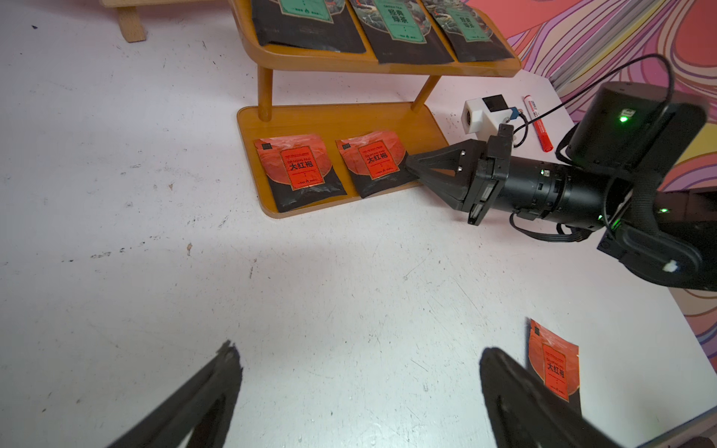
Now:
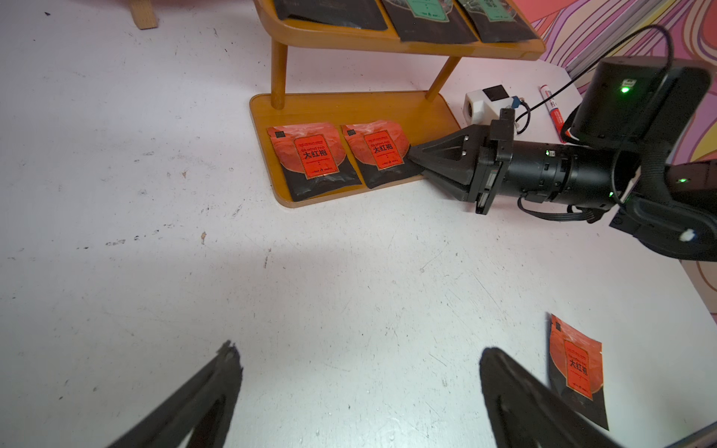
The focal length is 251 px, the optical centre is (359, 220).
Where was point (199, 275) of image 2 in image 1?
[185, 286]
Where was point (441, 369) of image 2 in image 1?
[422, 375]
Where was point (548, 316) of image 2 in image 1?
[527, 321]
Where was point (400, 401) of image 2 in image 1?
[382, 406]
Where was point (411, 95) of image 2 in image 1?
[397, 106]
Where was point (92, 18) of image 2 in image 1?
[79, 32]
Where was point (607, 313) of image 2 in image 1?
[585, 316]
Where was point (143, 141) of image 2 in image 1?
[130, 154]
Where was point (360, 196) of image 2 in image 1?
[346, 206]
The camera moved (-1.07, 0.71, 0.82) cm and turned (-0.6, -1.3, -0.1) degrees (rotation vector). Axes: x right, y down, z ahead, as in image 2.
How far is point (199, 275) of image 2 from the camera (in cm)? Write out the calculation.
Match in image 1: (185, 286)
Lens distortion: small
Corrected for the turn = (185, 286) rotated by (0.6, 1.3, 0.1) degrees = (194, 282)
Parallax in y = 282 − 275 = 7 px, too small to triangulate
Depth ≈ 20.6 cm
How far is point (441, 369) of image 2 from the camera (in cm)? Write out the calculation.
Match in image 1: (422, 375)
Lens distortion: small, but non-square pixels can throw off triangulation
Depth ≈ 24.1 cm
